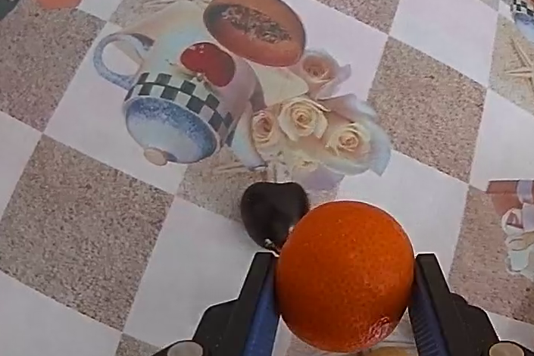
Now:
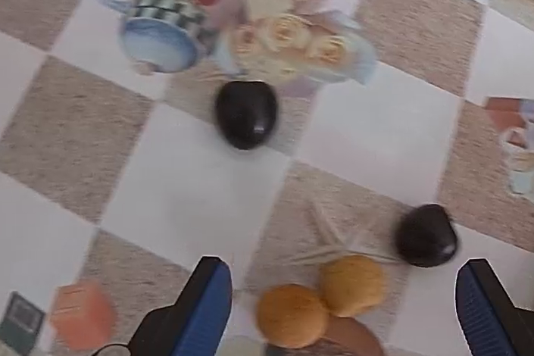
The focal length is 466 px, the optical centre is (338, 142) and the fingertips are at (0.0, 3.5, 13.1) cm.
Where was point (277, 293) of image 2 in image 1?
out of view
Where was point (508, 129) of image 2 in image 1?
[507, 211]
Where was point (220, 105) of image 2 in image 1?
[247, 203]
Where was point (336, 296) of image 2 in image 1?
out of view
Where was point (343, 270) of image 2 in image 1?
out of view
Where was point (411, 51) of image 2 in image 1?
[422, 138]
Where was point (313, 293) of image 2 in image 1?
out of view
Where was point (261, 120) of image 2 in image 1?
[293, 221]
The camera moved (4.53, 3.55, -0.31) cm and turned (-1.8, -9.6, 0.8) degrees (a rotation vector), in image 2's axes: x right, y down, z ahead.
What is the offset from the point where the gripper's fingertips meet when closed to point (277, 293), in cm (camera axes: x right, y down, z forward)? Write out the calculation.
In image 1: out of view, so can't triangulate
Depth ≈ 16.8 cm
Right of the camera ≈ -2.3 cm
Down from the camera ≈ 5.7 cm
From the fingertips = (right, down, depth) - fingertips = (-2.3, 5.7, 16.8) - (0.0, 3.5, 13.1) = (-2.3, 2.2, 3.7) cm
Would closing now pinch that exact spot? no
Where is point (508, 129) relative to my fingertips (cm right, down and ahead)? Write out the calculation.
In image 1: (507, 211)
Lens distortion: small
Corrected for the turn = (507, 211) rotated by (1.8, 9.6, -0.8) degrees = (602, 198)
Parallax in x = 602 - 508 = 94 px
Pixels from centre = 602 - 338 = 264 px
Depth = (focal length * move right - pixels from centre * move ahead) / parallax = (466 * 4.53 - 264 * (-0.31)) / 94 = (2110.98 - (-81.84)) / 94 = 2192.82 / 94 = 23.3 cm
Right of the camera ≈ 8.9 cm
Down from the camera ≈ -0.7 cm
From the fingertips = (right, down, depth) - fingertips = (8.9, -0.7, 23.3) - (0.0, 3.5, 13.1) = (8.9, -4.2, 10.2) cm
Would closing now pinch that exact spot? no
